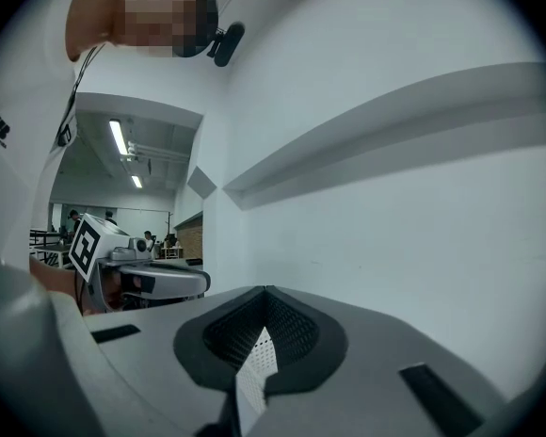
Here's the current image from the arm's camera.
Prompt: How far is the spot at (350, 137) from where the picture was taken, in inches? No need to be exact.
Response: The camera is 16 in from the spot at (350, 137).

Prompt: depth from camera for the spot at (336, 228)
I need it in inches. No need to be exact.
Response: I'd estimate 19 in.

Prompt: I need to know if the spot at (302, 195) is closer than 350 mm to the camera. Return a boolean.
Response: false

